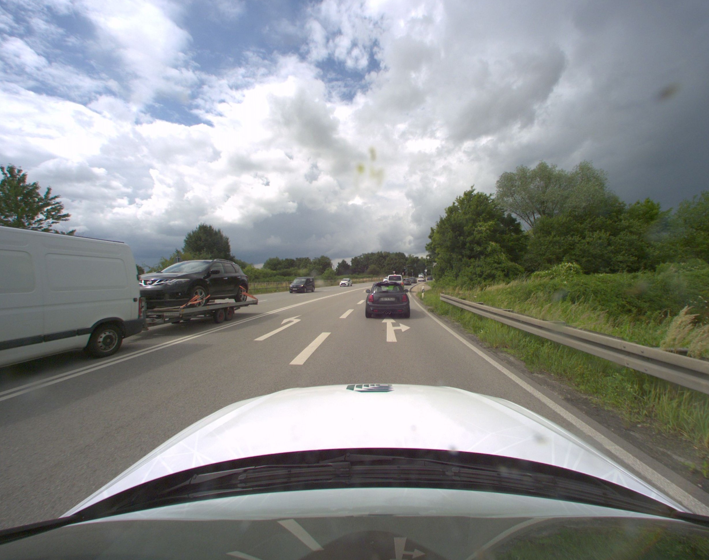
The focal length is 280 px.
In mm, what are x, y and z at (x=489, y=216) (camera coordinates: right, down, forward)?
(13140, -6102, 26650)

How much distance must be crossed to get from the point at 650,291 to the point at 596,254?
1245 cm

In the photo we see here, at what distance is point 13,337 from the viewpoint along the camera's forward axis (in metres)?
4.44

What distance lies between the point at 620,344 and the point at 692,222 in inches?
1359

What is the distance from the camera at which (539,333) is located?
4.96 metres

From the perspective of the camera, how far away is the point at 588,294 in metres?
13.8

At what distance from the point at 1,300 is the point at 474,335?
29.3 ft

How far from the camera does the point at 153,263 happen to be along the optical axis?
7184 mm

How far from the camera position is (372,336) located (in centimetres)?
740

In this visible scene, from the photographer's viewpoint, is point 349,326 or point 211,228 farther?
point 211,228

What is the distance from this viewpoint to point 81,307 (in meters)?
5.41

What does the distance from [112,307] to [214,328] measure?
10.6 feet

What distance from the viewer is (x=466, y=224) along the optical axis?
2727 centimetres

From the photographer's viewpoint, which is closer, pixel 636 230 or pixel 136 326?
pixel 136 326

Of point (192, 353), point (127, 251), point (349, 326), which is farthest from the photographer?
point (349, 326)

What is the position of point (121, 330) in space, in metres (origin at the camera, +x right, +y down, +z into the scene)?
(-4.96, 1.06, 6.20)

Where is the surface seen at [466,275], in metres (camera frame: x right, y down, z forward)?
(9.96, -0.40, 24.31)

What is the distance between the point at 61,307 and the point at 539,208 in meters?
35.4

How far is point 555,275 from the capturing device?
1595 centimetres

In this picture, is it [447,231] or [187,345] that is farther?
[447,231]

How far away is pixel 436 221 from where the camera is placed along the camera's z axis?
1150 inches

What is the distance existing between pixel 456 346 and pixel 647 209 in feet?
131

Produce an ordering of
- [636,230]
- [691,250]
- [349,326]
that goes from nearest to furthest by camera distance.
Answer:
[349,326], [636,230], [691,250]
